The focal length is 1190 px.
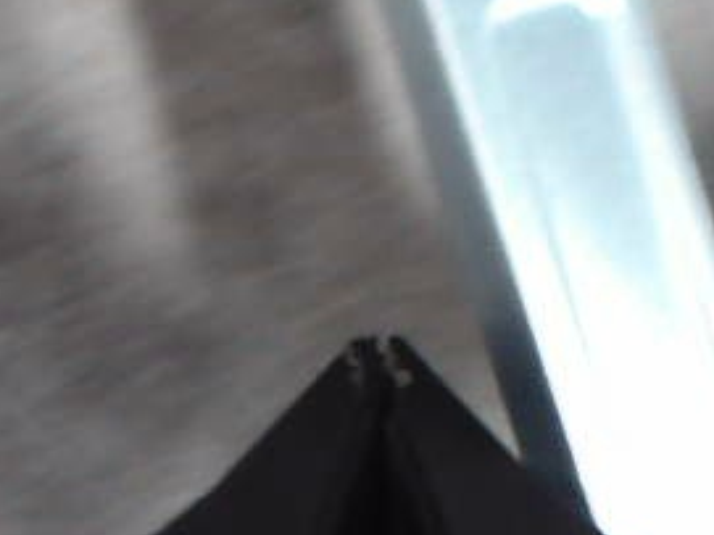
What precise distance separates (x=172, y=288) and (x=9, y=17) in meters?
0.038

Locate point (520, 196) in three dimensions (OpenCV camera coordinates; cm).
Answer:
(1.6, -0.7, 11.9)

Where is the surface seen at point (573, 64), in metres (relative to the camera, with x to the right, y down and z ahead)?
(0.023, -0.021, 0.124)

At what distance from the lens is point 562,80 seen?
0.123 m

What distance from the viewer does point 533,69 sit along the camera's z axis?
0.396 feet

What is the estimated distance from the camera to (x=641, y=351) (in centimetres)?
12.7

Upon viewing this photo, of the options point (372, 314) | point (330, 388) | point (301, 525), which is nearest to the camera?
point (301, 525)

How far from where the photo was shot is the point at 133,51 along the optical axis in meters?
0.147

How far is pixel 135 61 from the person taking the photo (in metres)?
0.147

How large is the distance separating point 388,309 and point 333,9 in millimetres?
44

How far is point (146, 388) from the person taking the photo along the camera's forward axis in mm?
145

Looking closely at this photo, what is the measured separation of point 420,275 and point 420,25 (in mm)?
67

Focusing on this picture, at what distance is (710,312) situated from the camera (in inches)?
5.27

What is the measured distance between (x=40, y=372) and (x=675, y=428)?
0.070 meters

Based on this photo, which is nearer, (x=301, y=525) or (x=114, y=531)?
(x=301, y=525)

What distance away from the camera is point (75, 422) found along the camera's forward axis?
0.139m

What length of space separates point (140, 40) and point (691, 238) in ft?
0.231

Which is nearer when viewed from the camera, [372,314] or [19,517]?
[19,517]

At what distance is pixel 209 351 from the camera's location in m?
0.152

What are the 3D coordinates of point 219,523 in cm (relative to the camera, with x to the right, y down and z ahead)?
(-1.0, 1.9, 9.2)

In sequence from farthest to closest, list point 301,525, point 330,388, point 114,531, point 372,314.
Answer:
point 372,314, point 114,531, point 330,388, point 301,525

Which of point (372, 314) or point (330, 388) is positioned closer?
point (330, 388)

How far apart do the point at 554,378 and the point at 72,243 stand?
5.8 centimetres
